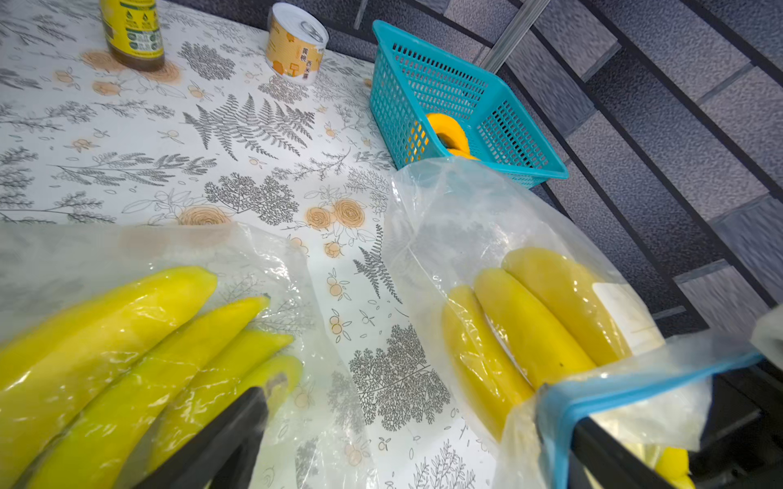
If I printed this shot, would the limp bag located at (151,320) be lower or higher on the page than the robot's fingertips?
higher
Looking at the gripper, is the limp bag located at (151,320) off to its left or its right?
left
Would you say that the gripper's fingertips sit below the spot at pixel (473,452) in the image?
no
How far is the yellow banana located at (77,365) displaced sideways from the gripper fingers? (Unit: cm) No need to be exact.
13 centimeters to the left
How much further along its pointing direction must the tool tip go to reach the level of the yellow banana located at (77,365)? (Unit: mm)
approx. 16 millimeters
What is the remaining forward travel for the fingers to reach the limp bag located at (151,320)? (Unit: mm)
approx. 42 millimeters
